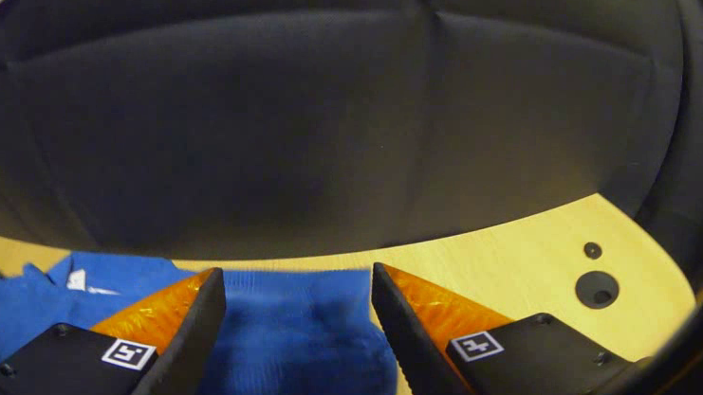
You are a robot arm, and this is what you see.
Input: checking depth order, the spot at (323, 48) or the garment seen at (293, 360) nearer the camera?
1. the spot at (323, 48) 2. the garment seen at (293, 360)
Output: 1. the spot at (323, 48)
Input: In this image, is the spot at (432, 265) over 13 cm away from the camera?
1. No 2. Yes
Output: 2. Yes
